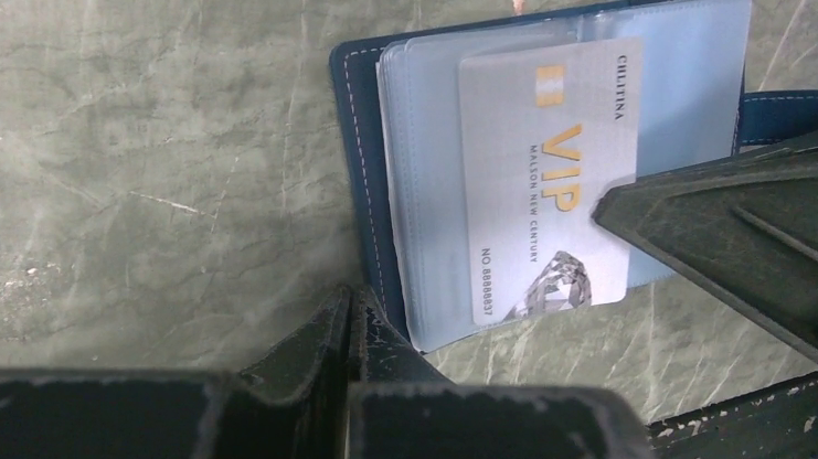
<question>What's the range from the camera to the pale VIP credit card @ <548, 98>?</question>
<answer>about 14.1 centimeters</answer>
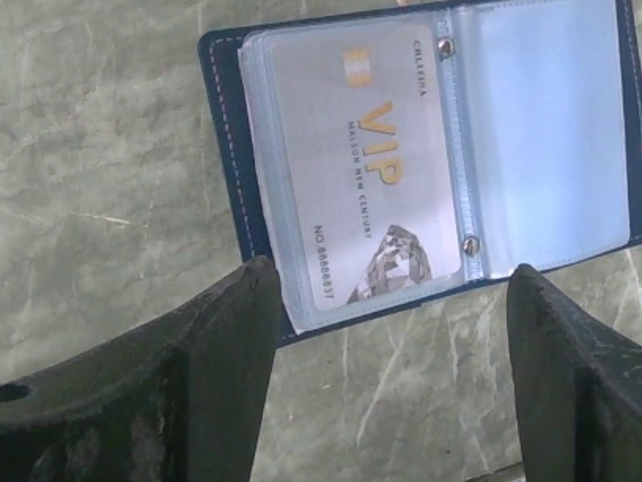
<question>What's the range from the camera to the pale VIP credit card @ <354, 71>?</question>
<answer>about 21.4 centimeters</answer>
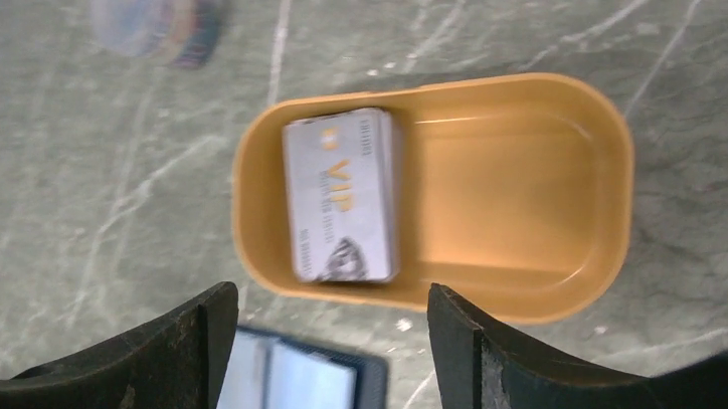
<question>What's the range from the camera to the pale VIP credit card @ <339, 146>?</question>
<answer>about 23.0 centimeters</answer>
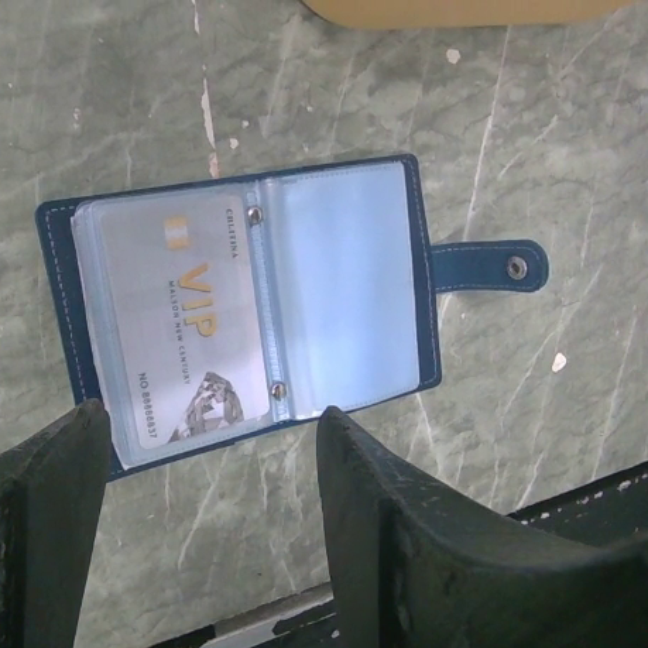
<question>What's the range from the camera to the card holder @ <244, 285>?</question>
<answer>about 23.0 centimeters</answer>
